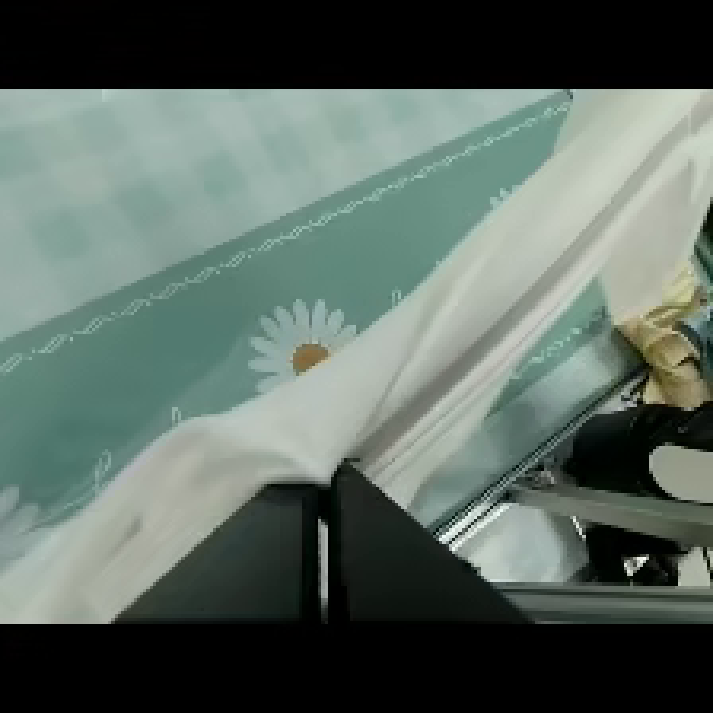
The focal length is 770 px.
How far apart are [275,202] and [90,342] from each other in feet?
0.695

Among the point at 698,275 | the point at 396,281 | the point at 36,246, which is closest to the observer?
the point at 36,246

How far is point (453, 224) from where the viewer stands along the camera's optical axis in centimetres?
76.6

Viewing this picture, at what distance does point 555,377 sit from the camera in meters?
0.773

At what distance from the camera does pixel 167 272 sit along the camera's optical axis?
62.5cm

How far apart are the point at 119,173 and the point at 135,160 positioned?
19mm

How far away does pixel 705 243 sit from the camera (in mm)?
889

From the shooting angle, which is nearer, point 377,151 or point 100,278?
point 100,278

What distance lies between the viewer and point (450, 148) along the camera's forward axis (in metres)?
0.789

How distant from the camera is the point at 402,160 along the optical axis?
2.490 ft

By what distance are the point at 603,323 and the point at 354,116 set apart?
0.341 metres

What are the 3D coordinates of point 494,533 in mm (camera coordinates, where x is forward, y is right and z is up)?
(689, 147, -148)

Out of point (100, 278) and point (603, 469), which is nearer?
point (100, 278)

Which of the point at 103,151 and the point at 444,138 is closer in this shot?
the point at 103,151

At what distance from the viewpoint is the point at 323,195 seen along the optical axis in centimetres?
70.9

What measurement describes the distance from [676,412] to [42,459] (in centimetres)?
53.7

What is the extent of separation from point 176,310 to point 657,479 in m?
0.429

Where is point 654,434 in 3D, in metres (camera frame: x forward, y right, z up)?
(0.681, 0.287, -0.059)

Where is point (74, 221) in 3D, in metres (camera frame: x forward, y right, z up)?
(0.605, -0.203, 0.117)

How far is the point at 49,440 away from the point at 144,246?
0.175 meters

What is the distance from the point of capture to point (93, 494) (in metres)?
0.556

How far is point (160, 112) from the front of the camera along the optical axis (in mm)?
662

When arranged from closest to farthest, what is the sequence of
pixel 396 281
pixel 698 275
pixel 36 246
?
1. pixel 36 246
2. pixel 396 281
3. pixel 698 275
